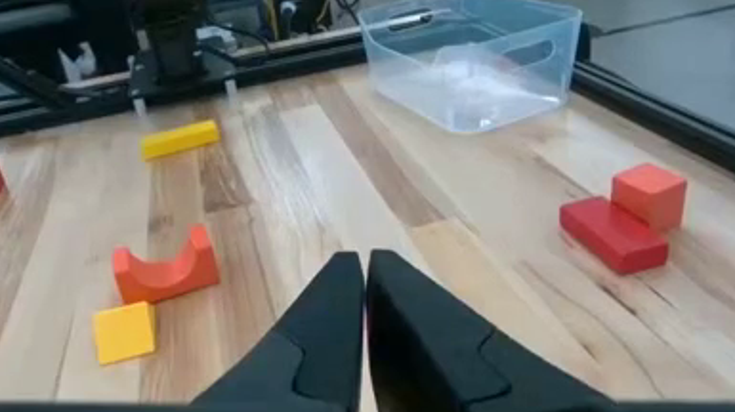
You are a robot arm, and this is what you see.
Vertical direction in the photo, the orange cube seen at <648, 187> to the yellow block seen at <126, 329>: down.
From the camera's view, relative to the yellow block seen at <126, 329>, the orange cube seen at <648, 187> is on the right.
